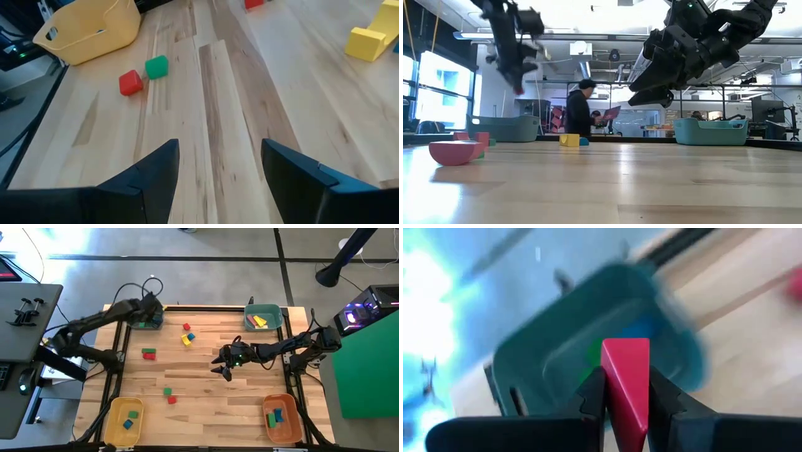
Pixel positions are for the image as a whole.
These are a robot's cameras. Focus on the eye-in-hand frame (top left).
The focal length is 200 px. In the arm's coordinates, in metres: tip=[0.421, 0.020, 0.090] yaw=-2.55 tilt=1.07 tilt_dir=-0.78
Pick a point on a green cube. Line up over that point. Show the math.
Green cube: at (156, 66)
Going straight down, the gripper lands at: (252, 197)
Offset right in the picture ≈ -0.116 m
Offset up in the picture ≈ 0.202 m
Picture right, in the arm's axes = (cos(yaw), sin(yaw)) = (cos(-2.55), sin(-2.55)) = (-0.830, -0.558)
Picture up, in the arm's axes = (-sin(yaw), cos(yaw)) = (0.558, -0.830)
Move = offset right * picture right + offset up * picture up = -0.116 * (-0.830, -0.558) + 0.202 * (0.558, -0.830) = (0.209, -0.103) m
Target = tip + move = (0.421, 0.020) + (0.209, -0.103) = (0.630, -0.083) m
Length of the move = sqrt(0.209^2 + (-0.103)^2) = 0.233 m
Lined up before the move (within 0.02 m)? 0.233 >= 0.02, so no
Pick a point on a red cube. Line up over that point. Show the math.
Red cube: at (130, 82)
Going straight down, the gripper lands at: (252, 197)
Offset right in the picture ≈ -0.155 m
Offset up in the picture ≈ 0.175 m
Picture right, in the arm's axes = (cos(yaw), sin(yaw)) = (cos(-2.55), sin(-2.55)) = (-0.830, -0.558)
Picture up, in the arm's axes = (-sin(yaw), cos(yaw)) = (0.558, -0.830)
Move = offset right * picture right + offset up * picture up = -0.155 * (-0.830, -0.558) + 0.175 * (0.558, -0.830) = (0.226, -0.059) m
Target = tip + move = (0.421, 0.020) + (0.226, -0.059) = (0.647, -0.039) m
Length of the move = sqrt(0.226^2 + (-0.059)^2) = 0.234 m
Lined up before the move (within 0.02 m)? 0.234 >= 0.02, so no
